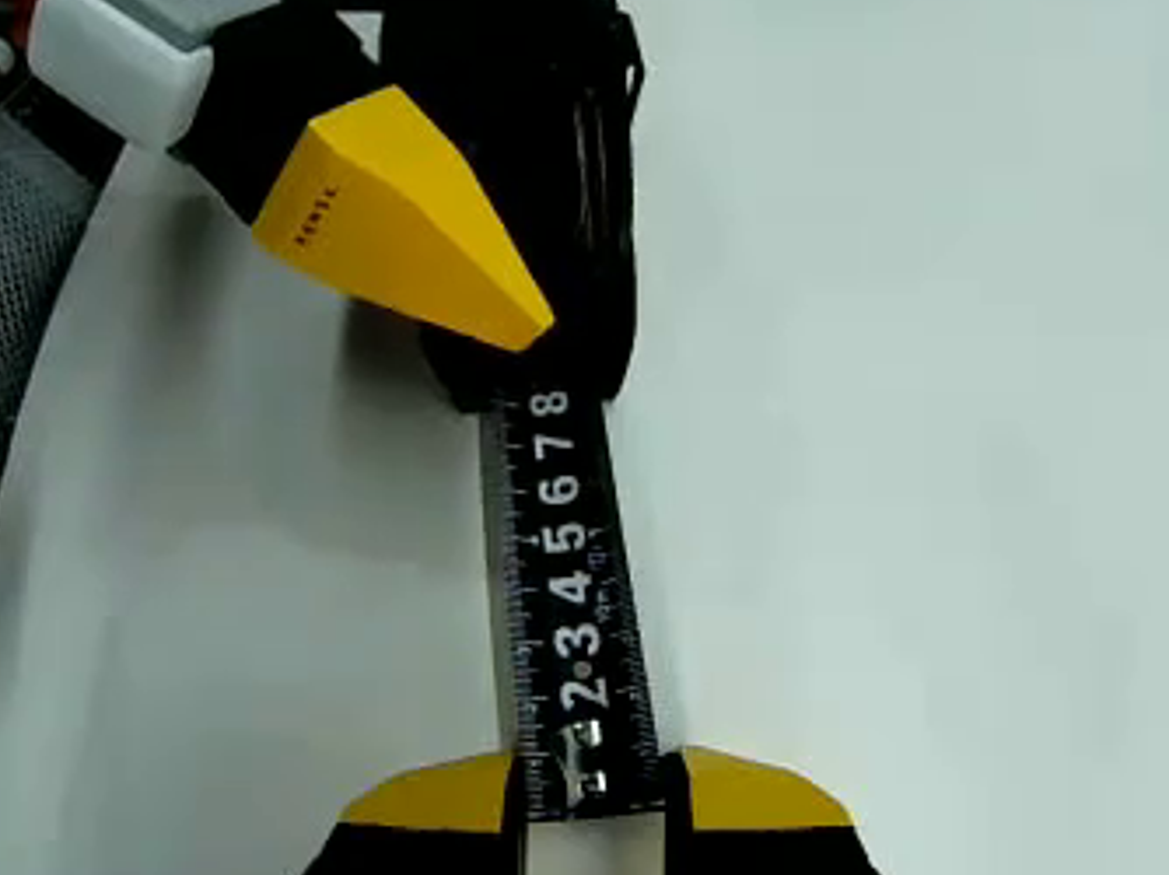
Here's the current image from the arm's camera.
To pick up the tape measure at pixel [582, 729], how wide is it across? 0.023 m
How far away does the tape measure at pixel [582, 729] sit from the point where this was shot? 0.110 m
